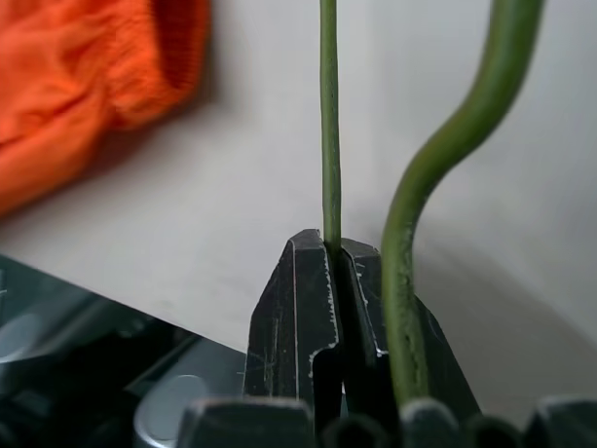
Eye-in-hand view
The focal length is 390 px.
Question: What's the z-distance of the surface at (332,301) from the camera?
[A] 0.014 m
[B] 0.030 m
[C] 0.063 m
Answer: C

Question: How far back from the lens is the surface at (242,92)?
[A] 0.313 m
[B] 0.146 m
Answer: B

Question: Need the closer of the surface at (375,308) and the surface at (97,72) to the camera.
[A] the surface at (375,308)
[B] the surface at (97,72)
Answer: A

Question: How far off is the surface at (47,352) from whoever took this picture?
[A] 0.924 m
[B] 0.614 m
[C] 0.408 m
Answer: C

